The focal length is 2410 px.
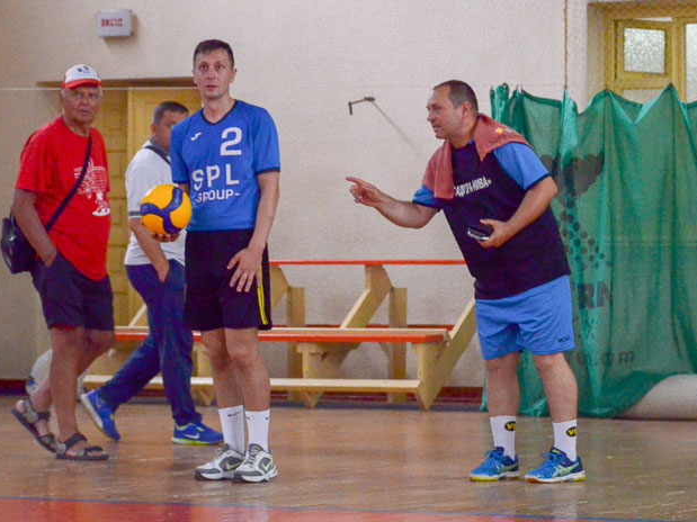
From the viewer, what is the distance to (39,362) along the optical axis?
17.3 metres

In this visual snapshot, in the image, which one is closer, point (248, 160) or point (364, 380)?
point (248, 160)

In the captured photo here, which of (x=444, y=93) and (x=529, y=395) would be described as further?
(x=529, y=395)

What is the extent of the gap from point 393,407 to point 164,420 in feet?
9.03

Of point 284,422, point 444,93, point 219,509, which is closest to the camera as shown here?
point 219,509

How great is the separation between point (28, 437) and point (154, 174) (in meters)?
1.97

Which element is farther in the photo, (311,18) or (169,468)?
(311,18)

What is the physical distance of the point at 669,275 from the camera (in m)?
16.1

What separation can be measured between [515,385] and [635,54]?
29.0ft

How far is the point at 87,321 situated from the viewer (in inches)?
466

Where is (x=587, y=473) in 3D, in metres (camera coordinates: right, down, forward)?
(1.06, 0.94, 10.73)

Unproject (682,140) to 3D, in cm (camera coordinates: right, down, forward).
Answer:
(224, -81, 1614)

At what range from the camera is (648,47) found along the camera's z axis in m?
19.0

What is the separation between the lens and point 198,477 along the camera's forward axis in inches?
406

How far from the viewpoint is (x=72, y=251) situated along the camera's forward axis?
11.6 meters

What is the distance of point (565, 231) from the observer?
16342mm

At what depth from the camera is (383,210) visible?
1066cm

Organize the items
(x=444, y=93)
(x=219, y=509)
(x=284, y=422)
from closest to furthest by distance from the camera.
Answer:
(x=219, y=509)
(x=444, y=93)
(x=284, y=422)

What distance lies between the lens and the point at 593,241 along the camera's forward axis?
16.3 meters

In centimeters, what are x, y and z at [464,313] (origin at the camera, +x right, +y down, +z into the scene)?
(88, 40, 1837)

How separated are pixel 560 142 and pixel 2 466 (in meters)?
6.13

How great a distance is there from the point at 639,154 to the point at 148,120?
6.26 m

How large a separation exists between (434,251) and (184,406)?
698cm
